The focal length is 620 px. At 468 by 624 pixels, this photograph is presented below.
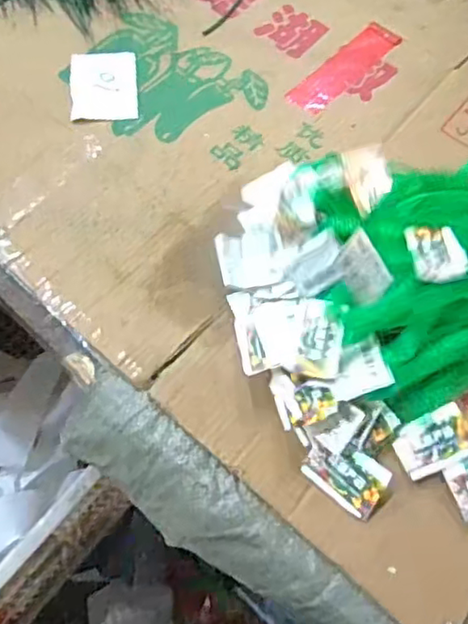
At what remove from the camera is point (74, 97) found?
0.67 m

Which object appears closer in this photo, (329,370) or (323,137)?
(329,370)

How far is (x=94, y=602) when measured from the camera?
1.21 m

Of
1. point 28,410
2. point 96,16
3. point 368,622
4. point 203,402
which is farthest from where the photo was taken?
point 28,410

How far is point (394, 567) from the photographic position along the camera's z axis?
484 millimetres

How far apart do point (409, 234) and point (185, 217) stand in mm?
219

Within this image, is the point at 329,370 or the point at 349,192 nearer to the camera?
the point at 329,370

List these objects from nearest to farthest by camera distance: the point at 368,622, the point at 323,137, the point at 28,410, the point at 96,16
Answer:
the point at 368,622 < the point at 323,137 < the point at 96,16 < the point at 28,410

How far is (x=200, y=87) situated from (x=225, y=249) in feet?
0.74

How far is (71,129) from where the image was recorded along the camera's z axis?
0.67m

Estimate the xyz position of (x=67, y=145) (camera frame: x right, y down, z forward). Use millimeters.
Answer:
(-180, -181, 654)

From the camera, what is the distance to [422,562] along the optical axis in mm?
485

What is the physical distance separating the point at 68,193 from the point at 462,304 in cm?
39.2

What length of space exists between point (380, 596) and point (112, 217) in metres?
0.40

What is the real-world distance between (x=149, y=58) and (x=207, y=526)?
0.51 metres

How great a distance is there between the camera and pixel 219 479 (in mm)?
512

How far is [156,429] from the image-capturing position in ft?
1.73

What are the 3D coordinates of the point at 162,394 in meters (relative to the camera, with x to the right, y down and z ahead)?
(-0.059, 0.067, 0.532)

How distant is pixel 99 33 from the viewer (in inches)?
28.32

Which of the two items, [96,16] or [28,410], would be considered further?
[28,410]

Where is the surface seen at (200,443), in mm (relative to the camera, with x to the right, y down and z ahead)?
(-26, 103, 519)

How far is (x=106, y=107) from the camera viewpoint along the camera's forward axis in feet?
2.19

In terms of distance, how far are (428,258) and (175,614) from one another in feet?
2.98
